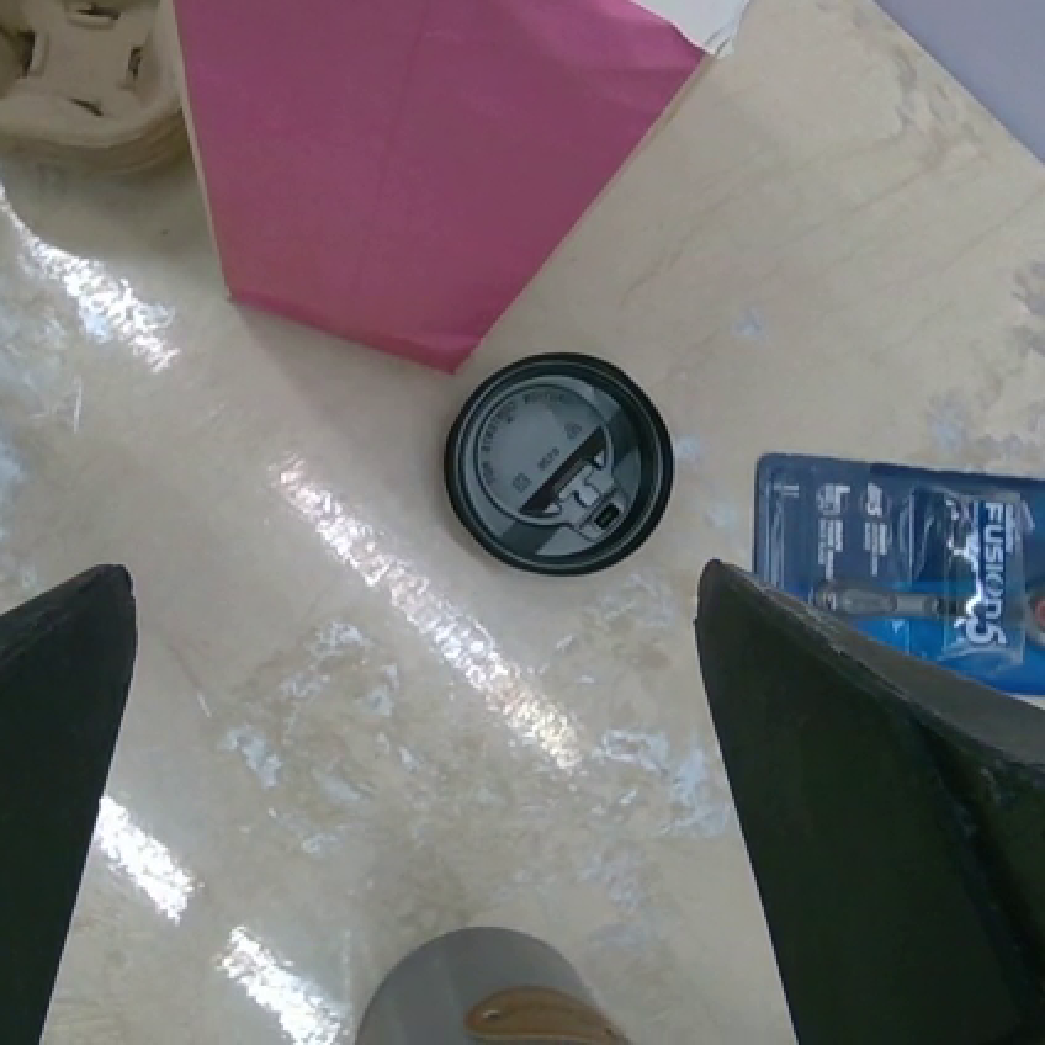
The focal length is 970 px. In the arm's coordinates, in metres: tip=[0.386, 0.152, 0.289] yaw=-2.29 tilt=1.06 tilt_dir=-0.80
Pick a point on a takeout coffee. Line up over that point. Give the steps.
Takeout coffee: pixel (560, 464)
Spot straight below the gripper: (333, 620)
Gap right in the picture ≈ 0.093 m
Gap up in the picture ≈ 0.065 m
Picture right, in the arm's axes = (cos(yaw), sin(yaw)) = (cos(-2.29), sin(-2.29)) = (-0.659, -0.752)
Picture up, in the arm's axes = (-sin(yaw), cos(yaw)) = (0.752, -0.659)
Move = gap right × picture right + gap up × picture up = 0.093 × (-0.659, -0.752) + 0.065 × (0.752, -0.659) = (-0.012, -0.113) m
Target = tip + move = (0.386, 0.152) + (-0.012, -0.113) = (0.374, 0.039) m
Distance to move = √((-0.012)² + (-0.113)²) = 0.114 m
Lined up to begin with (within 0.02 m)? 0.114 ≥ 0.02, so no
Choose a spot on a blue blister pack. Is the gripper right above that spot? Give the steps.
Blue blister pack: pixel (959, 602)
Spot straight below the gripper: (333, 620)
Gap right in the picture ≈ 0.290 m
Gap up in the picture ≈ 0.008 m
Picture right, in the arm's axes = (cos(yaw), sin(yaw)) = (cos(-2.29), sin(-2.29)) = (-0.659, -0.752)
Picture up, in the arm's axes = (-sin(yaw), cos(yaw)) = (0.752, -0.659)
Move = gap right × picture right + gap up × picture up = 0.290 × (-0.659, -0.752) + 0.008 × (0.752, -0.659) = (-0.185, -0.223) m
Target = tip + move = (0.386, 0.152) + (-0.185, -0.223) = (0.201, -0.071) m
Distance to move = √((-0.185)² + (-0.223)²) = 0.290 m
Lined up (within 0.02 m)? 0.290 ≥ 0.02, so no
